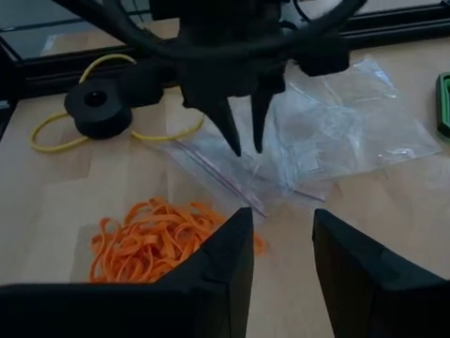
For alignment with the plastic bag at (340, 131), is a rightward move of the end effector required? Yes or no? yes
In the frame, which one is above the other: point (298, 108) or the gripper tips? In the frame, point (298, 108) is above the gripper tips.
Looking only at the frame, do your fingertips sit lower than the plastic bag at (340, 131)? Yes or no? Yes.
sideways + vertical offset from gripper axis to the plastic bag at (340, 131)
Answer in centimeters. The alignment correction needed for the plastic bag at (340, 131) in gripper coordinates is 9.3 centimeters right and 2.6 centimeters down.
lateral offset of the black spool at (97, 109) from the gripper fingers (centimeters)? 18.5 centimeters left to line up with the black spool at (97, 109).
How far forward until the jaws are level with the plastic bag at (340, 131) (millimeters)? Still 249 millimeters.
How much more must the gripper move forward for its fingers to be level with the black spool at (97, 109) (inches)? Roughly 9.9 inches.
